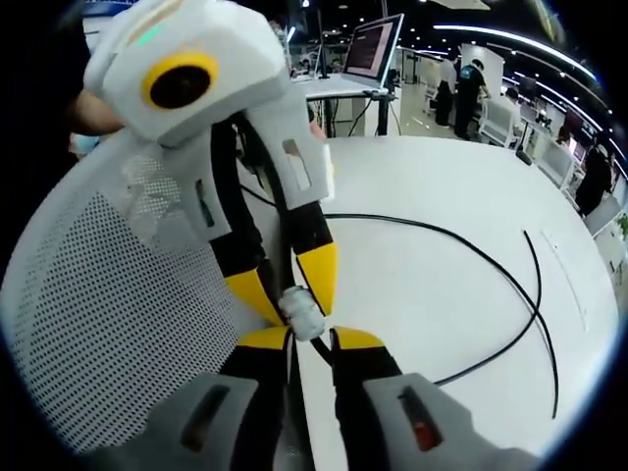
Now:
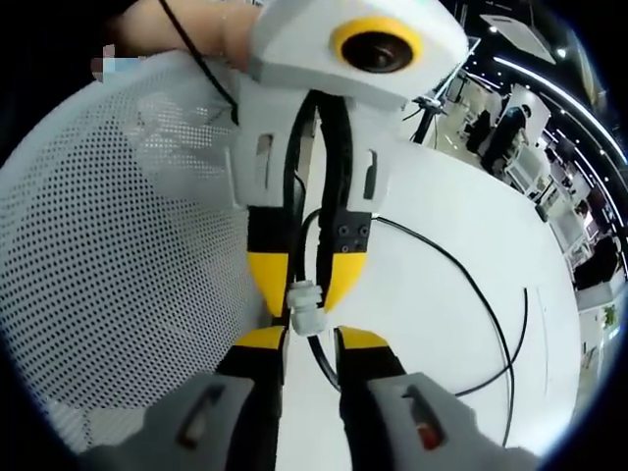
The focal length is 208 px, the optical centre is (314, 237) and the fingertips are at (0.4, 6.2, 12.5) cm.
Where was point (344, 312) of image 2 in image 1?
[345, 308]
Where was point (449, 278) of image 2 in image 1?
[445, 248]
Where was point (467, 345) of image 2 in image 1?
[484, 306]
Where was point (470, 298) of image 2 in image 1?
[473, 261]
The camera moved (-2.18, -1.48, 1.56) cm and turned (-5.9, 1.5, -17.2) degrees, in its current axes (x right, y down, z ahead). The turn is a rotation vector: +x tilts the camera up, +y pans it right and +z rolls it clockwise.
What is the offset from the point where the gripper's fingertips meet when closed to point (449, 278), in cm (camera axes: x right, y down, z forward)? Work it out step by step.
Same point in image 1: (445, 248)
Lens distortion: too large to triangulate
Depth by eye ≈ 25.2 cm
Right of the camera ≈ 19.7 cm
Down from the camera ≈ 5.9 cm
From the fingertips = (right, down, depth) - fingertips = (19.7, 5.9, 25.2) - (0.4, 6.2, 12.5) = (19.3, -0.3, 12.7) cm
Between the fingers? no
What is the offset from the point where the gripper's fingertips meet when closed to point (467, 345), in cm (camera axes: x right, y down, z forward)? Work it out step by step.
Same point in image 1: (484, 306)
Lens distortion: too large to triangulate
Depth by eye ≈ 19.3 cm
Right of the camera ≈ 20.5 cm
Down from the camera ≈ 14.5 cm
From the fingertips = (right, down, depth) - fingertips = (20.5, 14.5, 19.3) - (0.4, 6.2, 12.5) = (20.1, 8.3, 6.8) cm
Between the fingers? no
